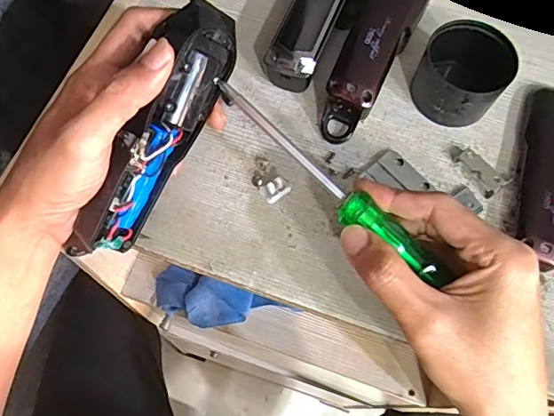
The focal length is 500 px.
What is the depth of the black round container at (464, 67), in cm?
35.5
